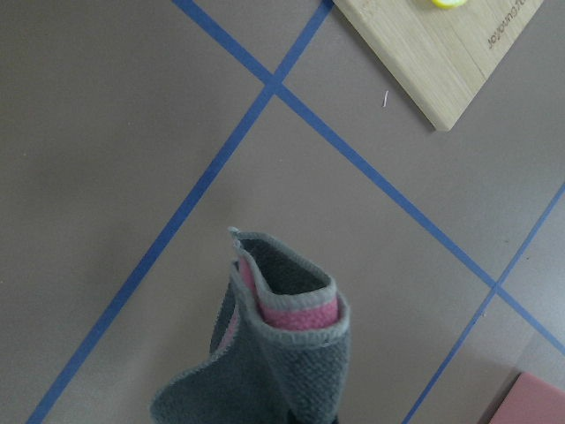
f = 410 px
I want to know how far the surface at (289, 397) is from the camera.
About 13.7 cm

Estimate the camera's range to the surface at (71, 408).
About 32.7 cm

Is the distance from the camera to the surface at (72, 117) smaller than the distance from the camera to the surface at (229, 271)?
Yep

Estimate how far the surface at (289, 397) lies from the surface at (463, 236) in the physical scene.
About 39.1 cm

